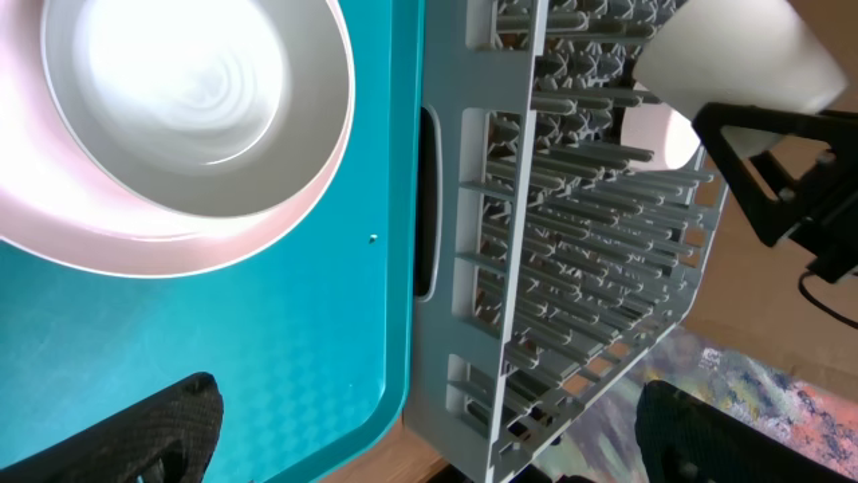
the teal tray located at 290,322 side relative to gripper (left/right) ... left
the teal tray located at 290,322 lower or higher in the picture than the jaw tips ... higher
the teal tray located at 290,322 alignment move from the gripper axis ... left: 10 cm, then down: 11 cm
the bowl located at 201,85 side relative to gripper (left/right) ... left
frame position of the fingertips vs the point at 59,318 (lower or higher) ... lower
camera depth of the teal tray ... 30 cm
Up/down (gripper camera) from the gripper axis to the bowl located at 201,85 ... up
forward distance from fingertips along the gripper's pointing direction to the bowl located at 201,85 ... 16 cm
